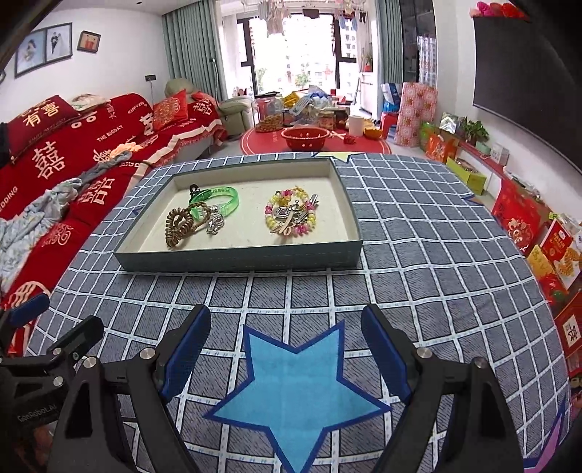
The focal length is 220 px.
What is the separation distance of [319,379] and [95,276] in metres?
0.328

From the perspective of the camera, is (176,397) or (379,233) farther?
(379,233)

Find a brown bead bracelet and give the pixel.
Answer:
[178,227]

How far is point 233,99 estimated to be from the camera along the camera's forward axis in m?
2.523

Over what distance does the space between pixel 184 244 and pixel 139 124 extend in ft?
6.791

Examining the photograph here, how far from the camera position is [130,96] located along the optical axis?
1.408 meters

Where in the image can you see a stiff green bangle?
(222, 200)

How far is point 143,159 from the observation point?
3.361 feet

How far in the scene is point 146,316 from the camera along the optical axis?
0.196 m

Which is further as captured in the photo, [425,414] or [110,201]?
[110,201]

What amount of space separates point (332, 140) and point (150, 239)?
86.4cm

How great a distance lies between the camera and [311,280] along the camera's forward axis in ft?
0.716

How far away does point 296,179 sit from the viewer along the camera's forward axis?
1.205ft

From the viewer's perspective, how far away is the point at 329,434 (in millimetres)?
115

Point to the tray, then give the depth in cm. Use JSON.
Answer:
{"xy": [236, 260], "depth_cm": 21.9}

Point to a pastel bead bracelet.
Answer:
(289, 215)

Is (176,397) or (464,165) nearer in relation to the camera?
(176,397)

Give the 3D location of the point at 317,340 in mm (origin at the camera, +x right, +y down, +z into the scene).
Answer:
(27, 75, 173)

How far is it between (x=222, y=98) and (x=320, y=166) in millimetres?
3274

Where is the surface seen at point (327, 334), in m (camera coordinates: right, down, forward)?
(0.035, 0.072, 0.176)

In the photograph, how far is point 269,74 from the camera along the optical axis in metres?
3.473
